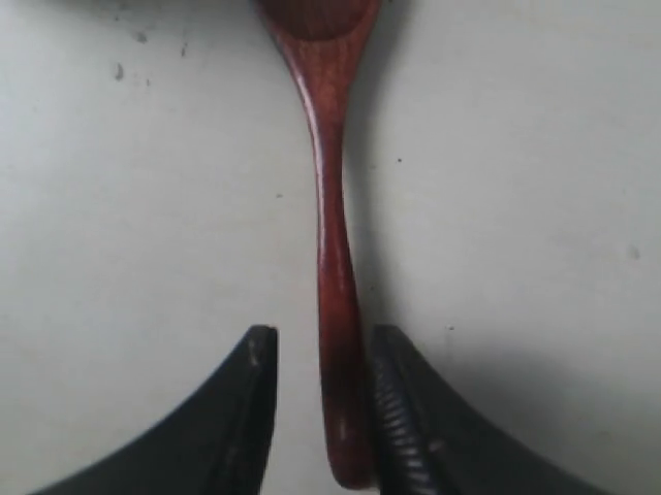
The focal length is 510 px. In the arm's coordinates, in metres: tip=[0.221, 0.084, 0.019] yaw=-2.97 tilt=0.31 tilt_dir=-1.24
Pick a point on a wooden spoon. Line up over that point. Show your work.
Wooden spoon: at (320, 35)
Where the gripper would land: (330, 334)
Gap right in the picture ~ -0.005 m
Gap up in the picture ~ 0.084 m
Picture right, in the arm's axes = (cos(yaw), sin(yaw)) = (cos(-2.97), sin(-2.97)) = (-0.985, -0.171)
Picture up, in the arm's axes = (-sin(yaw), cos(yaw)) = (0.171, -0.985)
Move = gap right * picture right + gap up * picture up = -0.005 * (-0.985, -0.171) + 0.084 * (0.171, -0.985) = (0.019, -0.082) m
Goal = tip + move = (0.221, 0.084) + (0.019, -0.082) = (0.240, 0.002) m
Length of the move = sqrt(0.019**2 + (-0.082)**2) = 0.084 m
Lined up before moving (within 0.02 m)? 0.084 >= 0.02, so no
